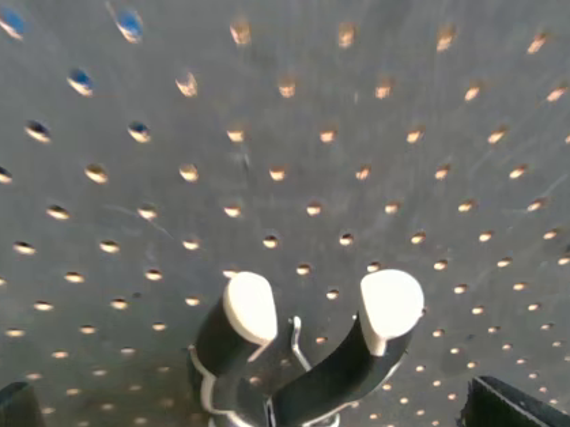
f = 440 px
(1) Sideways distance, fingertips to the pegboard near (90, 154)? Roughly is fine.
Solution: Best guess: 0.04 metres to the left.
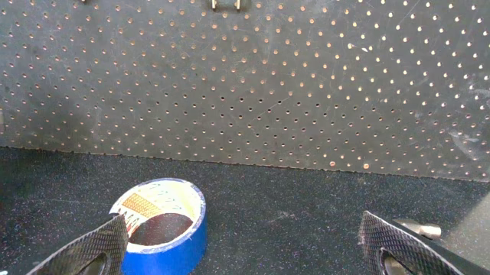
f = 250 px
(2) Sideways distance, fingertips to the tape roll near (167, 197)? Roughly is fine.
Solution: Best guess: 0.09 metres to the left.
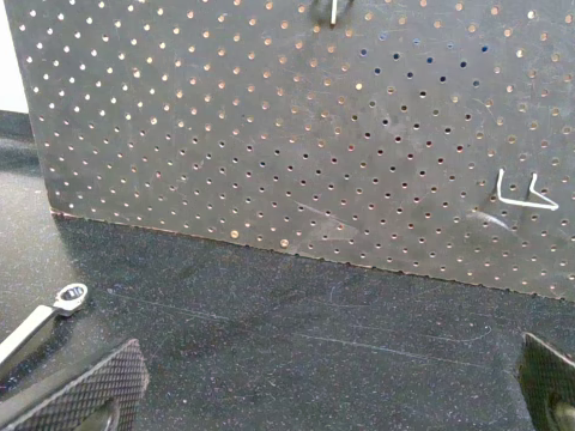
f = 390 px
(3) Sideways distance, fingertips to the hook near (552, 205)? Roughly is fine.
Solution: Best guess: 0.18 metres to the right.
